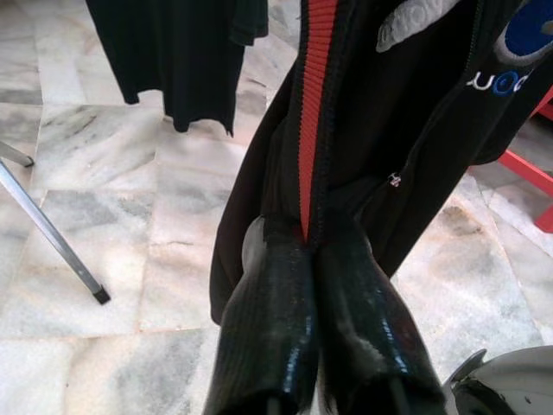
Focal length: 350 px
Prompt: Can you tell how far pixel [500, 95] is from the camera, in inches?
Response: 6.0

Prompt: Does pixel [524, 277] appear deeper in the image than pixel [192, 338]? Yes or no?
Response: Yes

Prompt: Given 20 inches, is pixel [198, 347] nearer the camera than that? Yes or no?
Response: No

